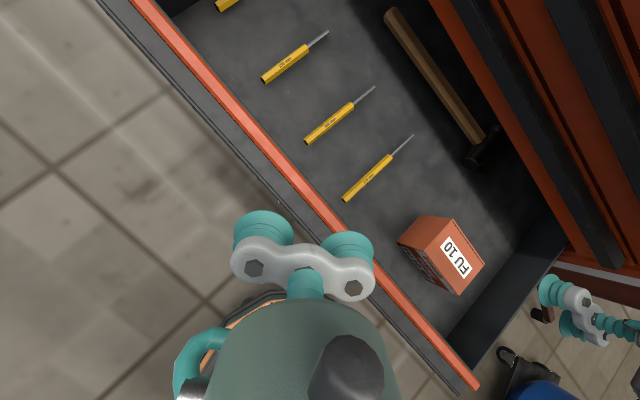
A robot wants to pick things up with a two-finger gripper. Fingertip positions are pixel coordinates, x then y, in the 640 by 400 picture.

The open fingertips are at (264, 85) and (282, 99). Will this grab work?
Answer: No

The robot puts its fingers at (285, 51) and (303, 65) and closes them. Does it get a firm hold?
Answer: Yes

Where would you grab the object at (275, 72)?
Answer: [[283, 47], [299, 70]]

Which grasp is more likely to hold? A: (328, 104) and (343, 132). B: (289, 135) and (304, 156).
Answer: A

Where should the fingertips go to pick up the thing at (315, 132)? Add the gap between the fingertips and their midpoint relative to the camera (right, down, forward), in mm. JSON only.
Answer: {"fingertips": [[334, 104], [347, 123]], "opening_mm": 36, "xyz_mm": [33, -135, 362]}

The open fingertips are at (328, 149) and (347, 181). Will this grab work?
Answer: No

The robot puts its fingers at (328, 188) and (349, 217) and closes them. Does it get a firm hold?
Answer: No

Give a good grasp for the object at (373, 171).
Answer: [[367, 161], [379, 182]]

